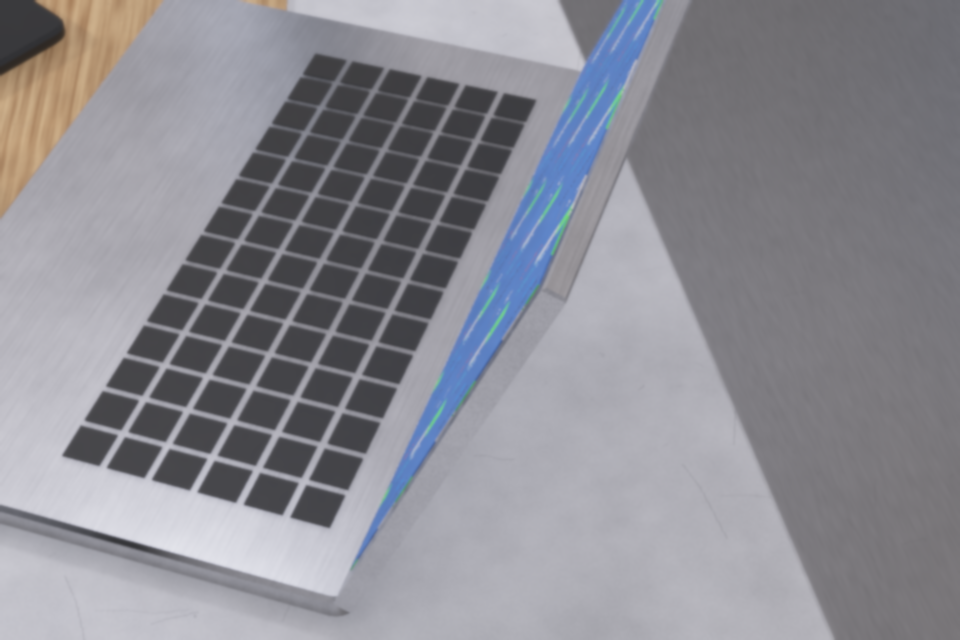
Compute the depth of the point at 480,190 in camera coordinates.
816 mm

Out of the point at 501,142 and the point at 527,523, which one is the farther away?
The point at 501,142

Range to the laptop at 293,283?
775 mm

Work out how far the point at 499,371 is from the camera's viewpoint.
547 mm

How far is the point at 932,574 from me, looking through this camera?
1684 mm

